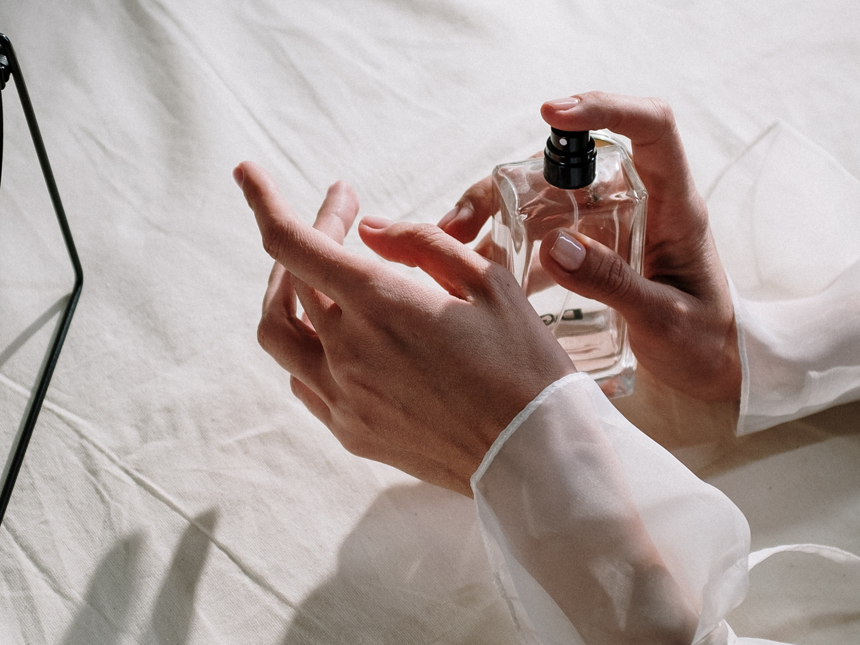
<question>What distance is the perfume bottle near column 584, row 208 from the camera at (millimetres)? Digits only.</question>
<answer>427</answer>
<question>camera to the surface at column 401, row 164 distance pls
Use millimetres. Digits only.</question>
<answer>584</answer>
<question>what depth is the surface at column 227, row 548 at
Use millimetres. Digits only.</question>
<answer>439</answer>
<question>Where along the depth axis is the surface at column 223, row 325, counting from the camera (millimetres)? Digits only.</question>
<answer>514</answer>
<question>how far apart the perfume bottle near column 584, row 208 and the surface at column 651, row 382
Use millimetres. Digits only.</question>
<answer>96</answer>
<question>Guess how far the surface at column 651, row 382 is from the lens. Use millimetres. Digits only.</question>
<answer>479</answer>
